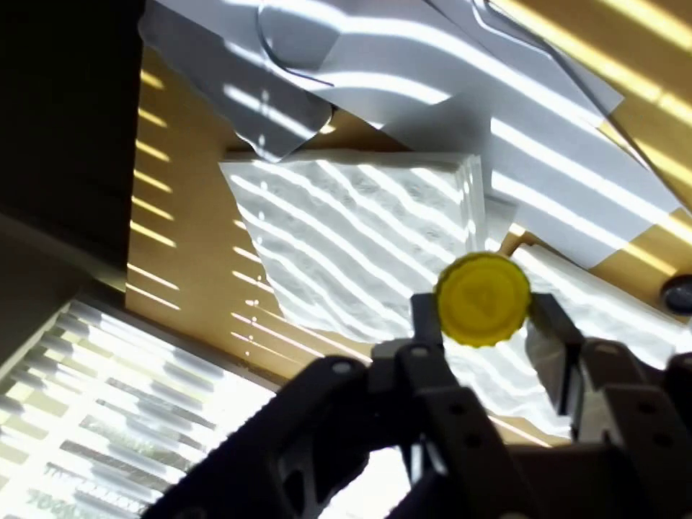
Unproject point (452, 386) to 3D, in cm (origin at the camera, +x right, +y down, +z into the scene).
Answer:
(2.2, 2.6, 10.5)

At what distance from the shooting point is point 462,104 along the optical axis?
28.6 centimetres

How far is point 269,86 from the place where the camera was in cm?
30.5

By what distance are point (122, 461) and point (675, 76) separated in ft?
1.670

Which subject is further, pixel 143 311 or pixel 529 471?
pixel 143 311

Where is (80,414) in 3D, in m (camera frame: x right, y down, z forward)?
(-0.237, 0.139, 0.495)

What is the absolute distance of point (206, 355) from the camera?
52.8cm

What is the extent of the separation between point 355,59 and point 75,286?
1.286 ft

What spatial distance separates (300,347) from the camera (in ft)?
1.594

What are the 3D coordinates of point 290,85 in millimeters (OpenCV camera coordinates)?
(-31, -98, 302)

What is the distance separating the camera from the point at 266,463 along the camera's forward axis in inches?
3.58

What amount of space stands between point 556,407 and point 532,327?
0.029 metres

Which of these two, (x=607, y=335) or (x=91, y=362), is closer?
(x=607, y=335)

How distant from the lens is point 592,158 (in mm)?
286

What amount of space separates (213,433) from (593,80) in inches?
17.10

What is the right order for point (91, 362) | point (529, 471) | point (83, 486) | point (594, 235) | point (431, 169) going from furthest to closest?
point (91, 362)
point (83, 486)
point (594, 235)
point (431, 169)
point (529, 471)

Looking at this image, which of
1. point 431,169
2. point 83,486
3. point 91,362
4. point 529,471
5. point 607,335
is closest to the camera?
point 529,471

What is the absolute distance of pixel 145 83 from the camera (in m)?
0.346

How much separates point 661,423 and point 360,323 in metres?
0.332

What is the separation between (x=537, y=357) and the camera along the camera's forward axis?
155mm

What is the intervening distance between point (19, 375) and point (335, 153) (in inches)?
14.56

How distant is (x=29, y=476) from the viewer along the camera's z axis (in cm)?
46.9

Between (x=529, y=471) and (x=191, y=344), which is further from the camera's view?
(x=191, y=344)
